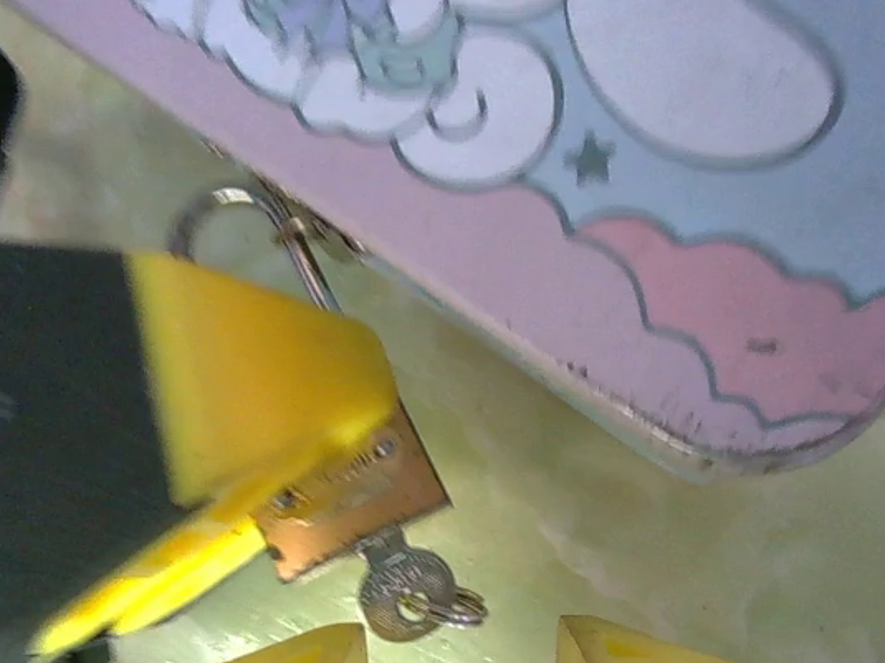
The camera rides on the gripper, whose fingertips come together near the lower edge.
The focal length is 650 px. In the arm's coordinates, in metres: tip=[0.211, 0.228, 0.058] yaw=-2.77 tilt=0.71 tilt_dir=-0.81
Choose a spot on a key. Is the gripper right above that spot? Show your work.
Key: pixel (404, 591)
Going straight down, the gripper lands at: (531, 611)
Gap right in the picture ≈ -0.012 m
Gap up in the picture ≈ 0.008 m
Picture right, in the arm's axes = (cos(yaw), sin(yaw)) = (cos(-2.77), sin(-2.77)) = (-0.932, -0.363)
Picture up, in the arm's axes = (-sin(yaw), cos(yaw)) = (0.363, -0.932)
Move = gap right × picture right + gap up × picture up = -0.012 × (-0.932, -0.363) + 0.008 × (0.363, -0.932) = (0.014, -0.003) m
Goal = tip + move = (0.211, 0.228) + (0.014, -0.003) = (0.225, 0.225) m
Length of the move = √(0.014² + (-0.003)²) = 0.014 m
Lined up (within 0.02 m)? 0.014 < 0.02, so yes
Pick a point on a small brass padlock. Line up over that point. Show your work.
Small brass padlock: pixel (361, 495)
Going straight down, the gripper lands at: (531, 611)
Gap right in the picture ≈ -0.016 m
Gap up in the picture ≈ 0.023 m
Picture right, in the arm's axes = (cos(yaw), sin(yaw)) = (cos(-2.77), sin(-2.77)) = (-0.932, -0.363)
Picture up, in the arm's axes = (-sin(yaw), cos(yaw)) = (0.363, -0.932)
Move = gap right × picture right + gap up × picture up = -0.016 × (-0.932, -0.363) + 0.023 × (0.363, -0.932) = (0.023, -0.016) m
Goal = tip + move = (0.211, 0.228) + (0.023, -0.016) = (0.234, 0.212) m
Length of the move = √(0.023² + (-0.016)²) = 0.028 m
Lined up already (within 0.02 m)? 0.028 ≥ 0.02, so no
